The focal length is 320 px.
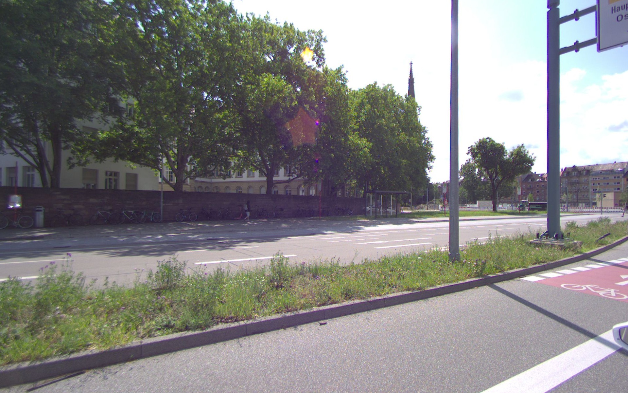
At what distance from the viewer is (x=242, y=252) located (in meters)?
9.96

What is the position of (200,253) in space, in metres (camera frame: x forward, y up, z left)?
(9.82, -1.61, 3.54)

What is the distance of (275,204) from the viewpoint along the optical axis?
31588mm

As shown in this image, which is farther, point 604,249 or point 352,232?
point 352,232

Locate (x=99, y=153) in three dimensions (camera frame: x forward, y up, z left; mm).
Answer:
(20653, 2810, 13892)

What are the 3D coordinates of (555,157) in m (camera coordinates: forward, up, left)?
(10.16, 1.25, -7.55)

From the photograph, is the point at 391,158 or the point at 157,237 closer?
the point at 157,237

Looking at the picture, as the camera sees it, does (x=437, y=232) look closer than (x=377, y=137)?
Yes

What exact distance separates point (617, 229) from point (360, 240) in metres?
11.9

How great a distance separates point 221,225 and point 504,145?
145 feet

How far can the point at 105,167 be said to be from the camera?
2934 centimetres

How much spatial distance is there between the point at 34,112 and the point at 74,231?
6828mm

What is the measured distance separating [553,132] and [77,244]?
18014 millimetres

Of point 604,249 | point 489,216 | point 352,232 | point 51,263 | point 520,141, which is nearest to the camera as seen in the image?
point 51,263

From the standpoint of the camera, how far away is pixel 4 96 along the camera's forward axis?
52.9 ft

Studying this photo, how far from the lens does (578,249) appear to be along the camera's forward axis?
9.22 m

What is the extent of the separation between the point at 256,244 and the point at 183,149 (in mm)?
15749

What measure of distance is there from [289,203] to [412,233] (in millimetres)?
18015

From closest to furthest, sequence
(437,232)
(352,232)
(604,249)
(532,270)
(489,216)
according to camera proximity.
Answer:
(532,270) → (604,249) → (437,232) → (352,232) → (489,216)

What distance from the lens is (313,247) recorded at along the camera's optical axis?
36.7ft

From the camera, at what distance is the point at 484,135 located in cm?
4792

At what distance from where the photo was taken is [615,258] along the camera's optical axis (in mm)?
8514

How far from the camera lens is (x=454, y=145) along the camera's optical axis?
23.9 ft
